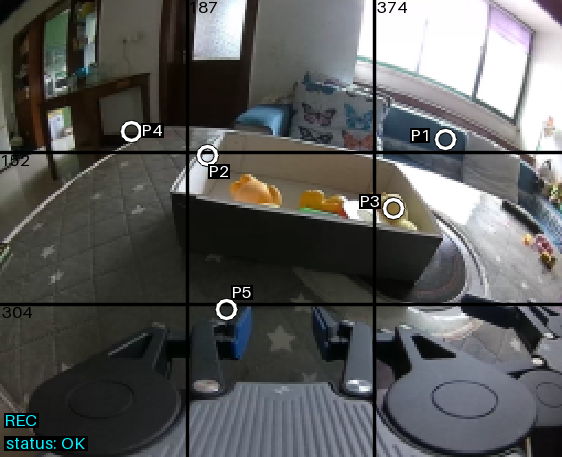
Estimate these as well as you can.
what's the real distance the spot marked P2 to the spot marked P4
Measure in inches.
99 inches.

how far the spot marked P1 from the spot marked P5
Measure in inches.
80 inches.

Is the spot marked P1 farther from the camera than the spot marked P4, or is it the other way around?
The spot marked P4.

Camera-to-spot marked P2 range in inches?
12 inches.

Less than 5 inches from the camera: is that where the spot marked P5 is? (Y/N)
N.

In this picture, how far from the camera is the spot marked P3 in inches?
11 inches.

